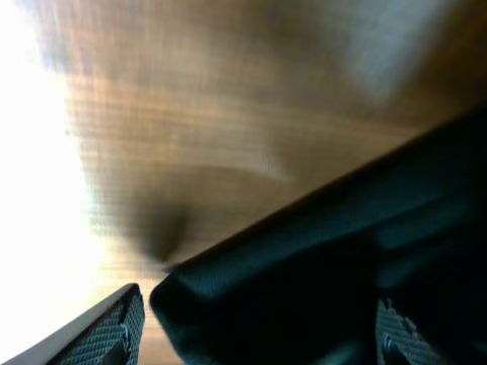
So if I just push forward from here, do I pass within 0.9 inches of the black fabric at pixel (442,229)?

No

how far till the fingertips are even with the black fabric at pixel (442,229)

0.6 centimeters along the approach axis.

